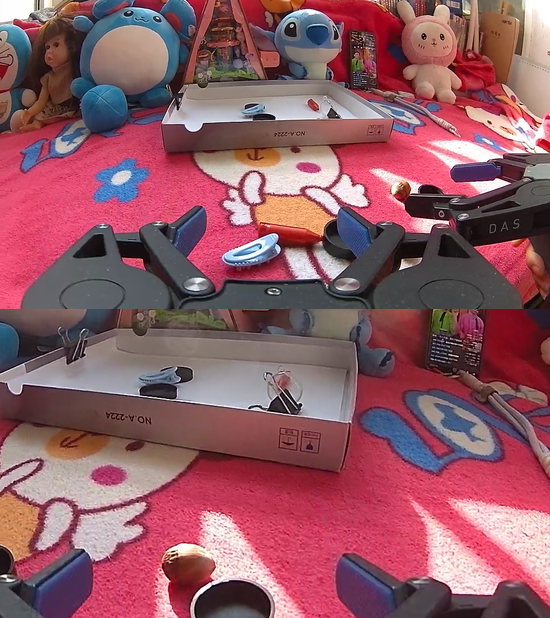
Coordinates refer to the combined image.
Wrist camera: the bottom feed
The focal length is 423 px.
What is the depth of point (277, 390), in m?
0.374
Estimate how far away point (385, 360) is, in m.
0.419
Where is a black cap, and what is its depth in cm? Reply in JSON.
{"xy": [232, 616], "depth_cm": 16.4}
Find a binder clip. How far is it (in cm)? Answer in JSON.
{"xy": [283, 401], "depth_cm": 33.0}
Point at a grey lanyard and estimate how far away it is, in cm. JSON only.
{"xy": [524, 427], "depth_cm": 29.4}
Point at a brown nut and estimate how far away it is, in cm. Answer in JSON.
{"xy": [188, 563], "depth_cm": 17.8}
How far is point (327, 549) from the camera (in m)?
0.199
